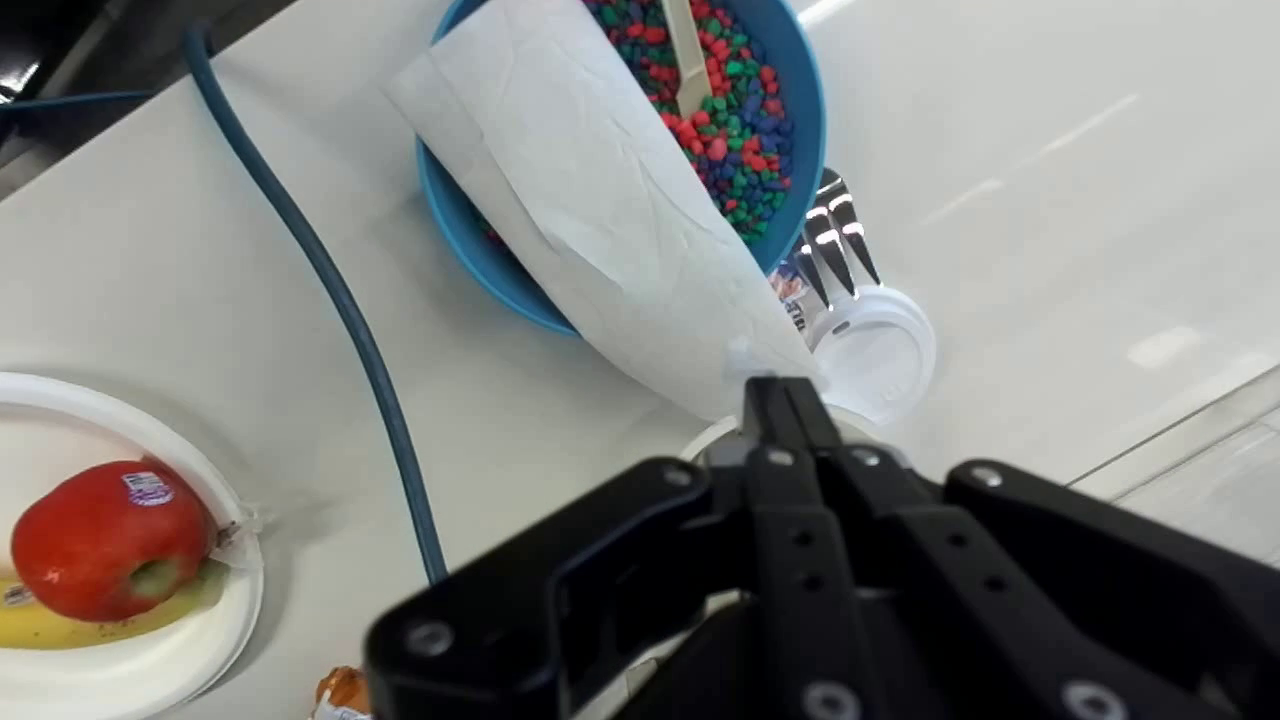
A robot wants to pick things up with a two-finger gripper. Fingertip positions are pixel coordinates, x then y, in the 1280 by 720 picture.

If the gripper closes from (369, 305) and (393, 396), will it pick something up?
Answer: No

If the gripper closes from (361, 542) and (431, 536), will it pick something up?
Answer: No

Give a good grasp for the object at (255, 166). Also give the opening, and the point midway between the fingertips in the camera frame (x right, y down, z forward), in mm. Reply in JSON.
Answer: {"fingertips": [[313, 302], [375, 267]], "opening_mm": 34, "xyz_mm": [-140, -36, 341]}

